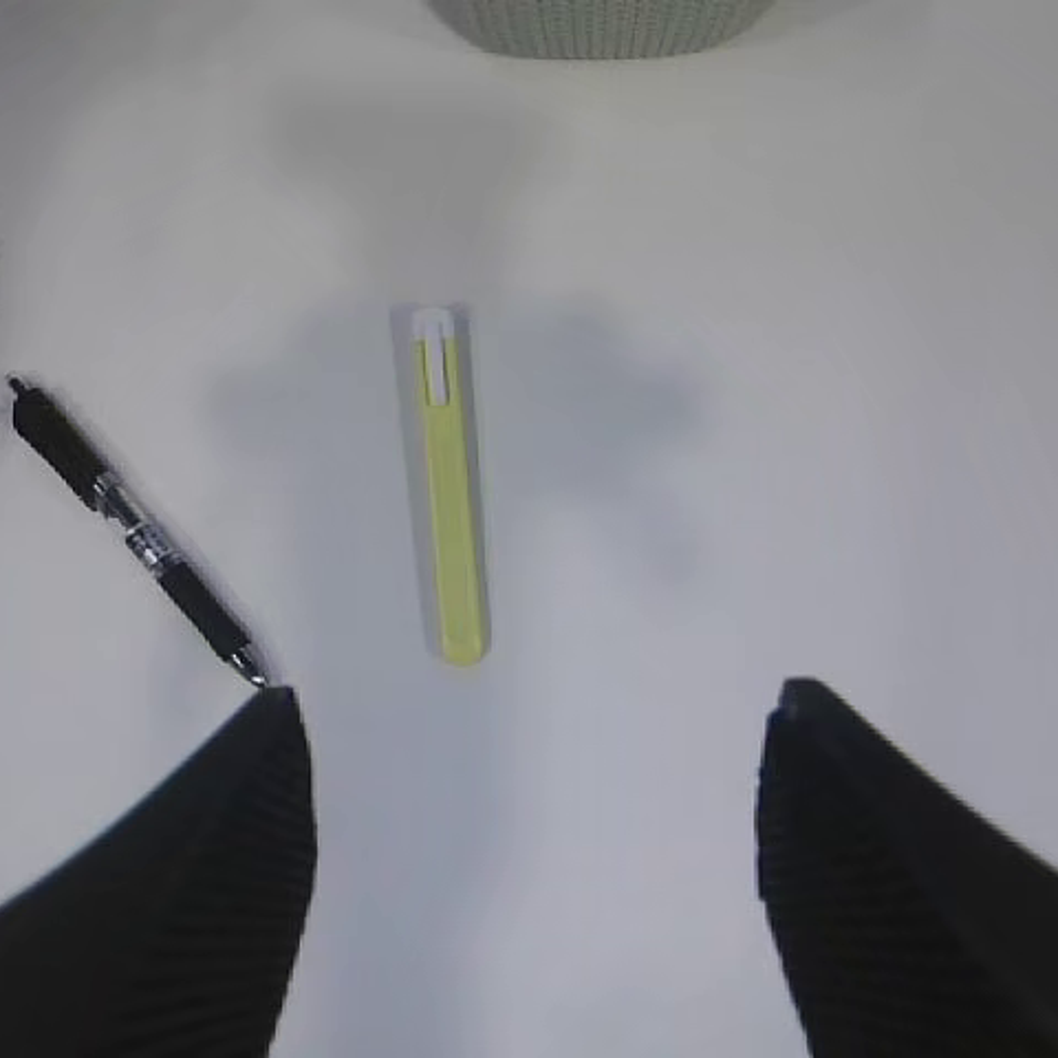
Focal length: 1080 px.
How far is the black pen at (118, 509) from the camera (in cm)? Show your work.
Physical size ~ 14.0 cm
Edge pixels: (13, 391), (269, 677)
Size in pixels = sqrt((269 - 13)**2 + (677 - 391)**2) = 384 px
Distance from the camera = focal length * physical size / size in pixels = 1080 * 14.0 / 384 = 39.4 cm
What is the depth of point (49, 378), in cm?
40.5
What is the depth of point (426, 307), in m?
0.402
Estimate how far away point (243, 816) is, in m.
0.094
